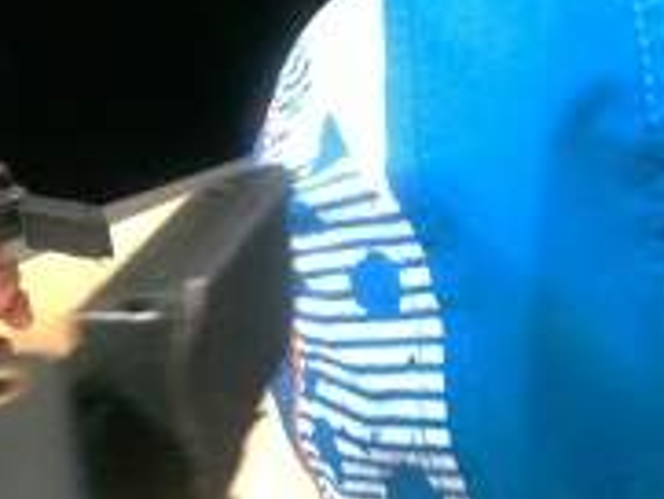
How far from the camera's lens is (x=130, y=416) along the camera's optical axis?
2.95 inches

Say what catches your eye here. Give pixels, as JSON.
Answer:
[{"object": "cap", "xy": [651, 243]}]

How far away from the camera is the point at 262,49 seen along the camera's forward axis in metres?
1.33

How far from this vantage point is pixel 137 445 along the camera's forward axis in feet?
0.25

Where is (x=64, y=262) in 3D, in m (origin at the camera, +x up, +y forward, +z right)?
(-0.006, 0.522, -0.159)

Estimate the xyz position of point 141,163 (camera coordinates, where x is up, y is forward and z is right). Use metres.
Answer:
(0.146, 1.394, -0.309)

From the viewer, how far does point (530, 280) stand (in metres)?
0.11

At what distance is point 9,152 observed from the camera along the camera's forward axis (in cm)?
130.6

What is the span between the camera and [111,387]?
2.93 inches

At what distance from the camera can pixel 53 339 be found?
1.528 feet

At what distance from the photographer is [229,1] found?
126.0cm
